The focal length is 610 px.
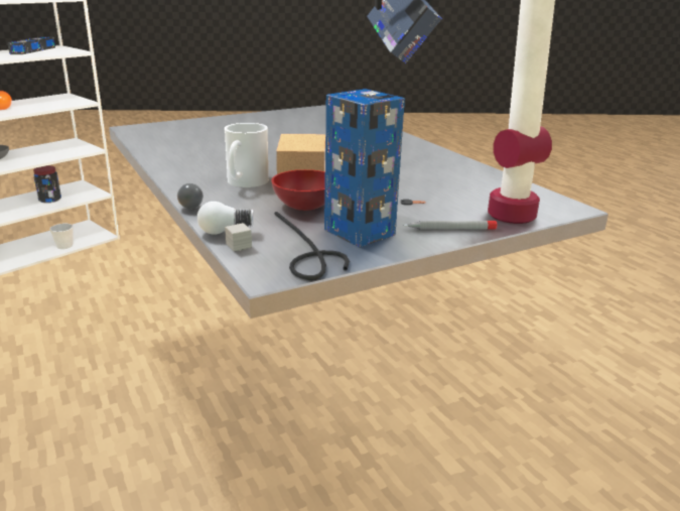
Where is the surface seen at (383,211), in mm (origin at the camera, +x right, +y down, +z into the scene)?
(59, -60, 833)

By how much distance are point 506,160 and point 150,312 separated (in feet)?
4.274

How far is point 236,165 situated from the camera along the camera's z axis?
1.023 m

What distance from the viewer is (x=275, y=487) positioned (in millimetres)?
1258

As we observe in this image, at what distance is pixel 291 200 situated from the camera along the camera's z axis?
3.005 feet

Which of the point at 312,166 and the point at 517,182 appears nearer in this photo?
the point at 517,182

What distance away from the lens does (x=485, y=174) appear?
3.688 feet

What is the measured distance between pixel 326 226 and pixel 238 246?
0.137m

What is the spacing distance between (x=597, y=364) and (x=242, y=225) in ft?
4.065

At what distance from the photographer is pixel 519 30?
2.744 ft

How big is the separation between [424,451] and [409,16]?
0.901m

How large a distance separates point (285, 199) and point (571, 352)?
114.2 cm

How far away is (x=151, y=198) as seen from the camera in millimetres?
2744

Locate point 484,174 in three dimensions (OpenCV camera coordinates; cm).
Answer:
(26.2, -14.7, 112.4)

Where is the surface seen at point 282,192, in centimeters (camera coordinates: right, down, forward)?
(-8.6, -9.5, 91.4)

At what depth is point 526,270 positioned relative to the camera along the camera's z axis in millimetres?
2178

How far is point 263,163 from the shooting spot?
1.035 meters

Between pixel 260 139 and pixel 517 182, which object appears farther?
pixel 260 139

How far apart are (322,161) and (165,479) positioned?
74.7cm

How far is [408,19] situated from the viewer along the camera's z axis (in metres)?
1.045
